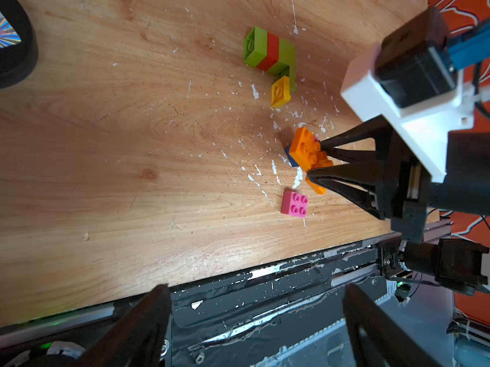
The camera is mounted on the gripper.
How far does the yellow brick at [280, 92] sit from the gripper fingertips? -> Around 26.1 cm.
